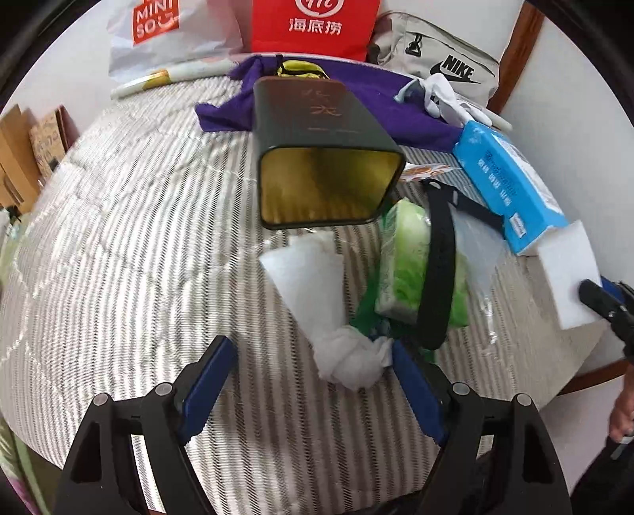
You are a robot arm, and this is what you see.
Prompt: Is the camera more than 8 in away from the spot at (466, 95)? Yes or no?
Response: yes

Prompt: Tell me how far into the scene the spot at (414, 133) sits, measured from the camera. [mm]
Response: Somewhere near 213 mm.

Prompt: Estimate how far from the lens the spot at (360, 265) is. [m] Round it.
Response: The spot at (360, 265) sits about 0.15 m away.

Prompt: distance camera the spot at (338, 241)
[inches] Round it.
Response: That's 6 in.

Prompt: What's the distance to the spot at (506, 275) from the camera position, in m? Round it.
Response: 0.17 m.

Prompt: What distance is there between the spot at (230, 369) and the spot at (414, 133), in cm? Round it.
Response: Around 27 cm.

